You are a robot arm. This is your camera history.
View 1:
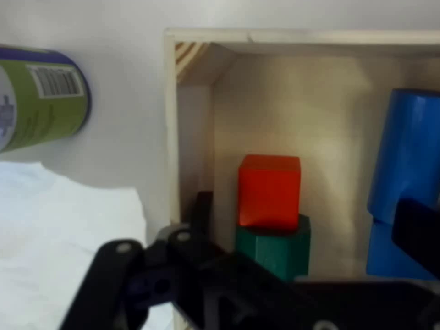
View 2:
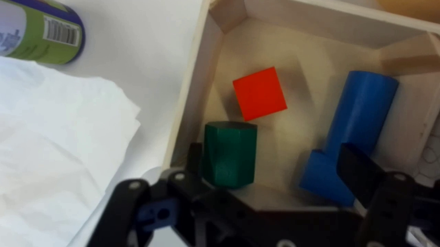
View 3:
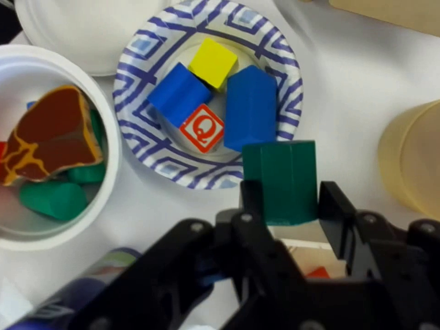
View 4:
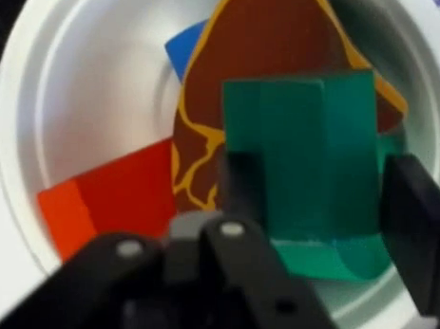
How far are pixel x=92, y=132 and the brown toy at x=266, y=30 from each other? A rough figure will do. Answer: 9 cm.
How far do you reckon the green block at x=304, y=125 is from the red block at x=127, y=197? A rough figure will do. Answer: 8 cm.
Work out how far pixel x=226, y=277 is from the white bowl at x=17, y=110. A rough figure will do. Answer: 14 cm.
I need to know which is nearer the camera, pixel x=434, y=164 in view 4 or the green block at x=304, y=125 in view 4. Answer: The green block at x=304, y=125 in view 4.
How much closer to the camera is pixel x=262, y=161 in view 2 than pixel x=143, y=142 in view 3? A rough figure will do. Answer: 6 cm.
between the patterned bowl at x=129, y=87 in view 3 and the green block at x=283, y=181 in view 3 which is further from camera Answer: The patterned bowl.
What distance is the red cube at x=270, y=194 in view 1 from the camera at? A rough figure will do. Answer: 17 cm.
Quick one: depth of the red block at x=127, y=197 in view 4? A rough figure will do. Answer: 23 cm.
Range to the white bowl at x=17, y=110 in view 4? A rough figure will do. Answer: 23 cm.
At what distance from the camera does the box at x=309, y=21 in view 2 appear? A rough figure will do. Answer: 17 cm.
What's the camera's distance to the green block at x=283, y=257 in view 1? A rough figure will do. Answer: 16 cm.
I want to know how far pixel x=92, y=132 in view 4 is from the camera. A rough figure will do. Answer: 26 cm.
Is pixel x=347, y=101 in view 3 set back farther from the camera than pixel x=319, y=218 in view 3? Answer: Yes.
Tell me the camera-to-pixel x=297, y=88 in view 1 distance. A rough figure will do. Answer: 18 cm.
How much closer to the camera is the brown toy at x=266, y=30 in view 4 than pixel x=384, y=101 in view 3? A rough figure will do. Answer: 8 cm.
